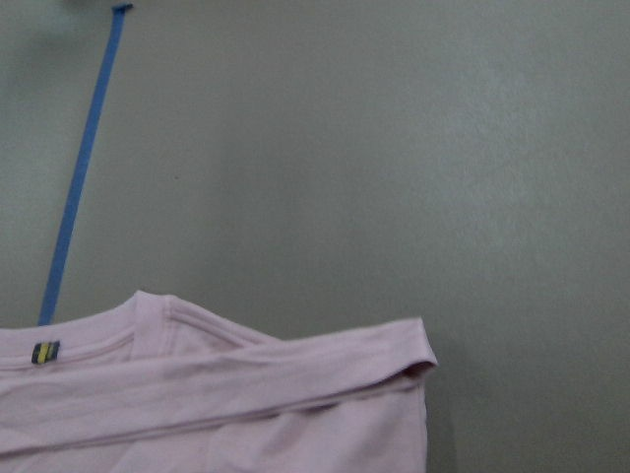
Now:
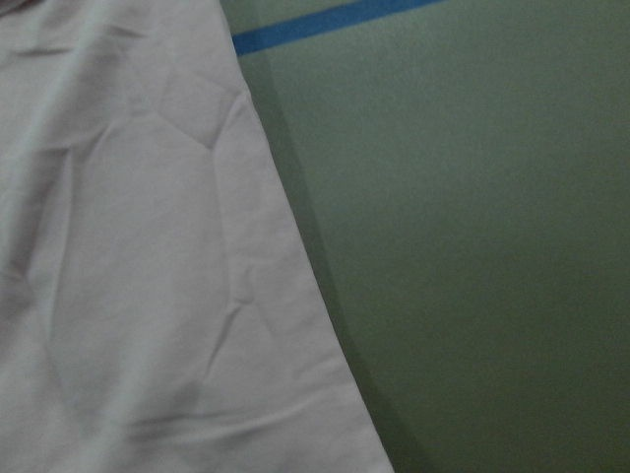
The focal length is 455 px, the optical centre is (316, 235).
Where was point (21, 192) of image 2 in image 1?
out of view
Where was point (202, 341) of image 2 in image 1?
out of view
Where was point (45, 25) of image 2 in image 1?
[265, 444]
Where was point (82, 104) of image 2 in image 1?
out of view
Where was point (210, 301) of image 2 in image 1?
out of view
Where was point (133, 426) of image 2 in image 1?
out of view
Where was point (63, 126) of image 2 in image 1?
out of view
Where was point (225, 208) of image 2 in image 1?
out of view
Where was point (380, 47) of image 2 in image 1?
out of view
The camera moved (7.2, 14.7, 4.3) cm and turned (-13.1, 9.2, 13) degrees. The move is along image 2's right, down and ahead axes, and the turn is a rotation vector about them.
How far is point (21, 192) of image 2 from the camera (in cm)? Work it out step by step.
Match in image 1: out of view, so can't triangulate
Estimated depth ≈ 18.7 cm
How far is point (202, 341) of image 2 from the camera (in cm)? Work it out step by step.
Match in image 1: out of view, so can't triangulate
Estimated depth ≈ 17.8 cm
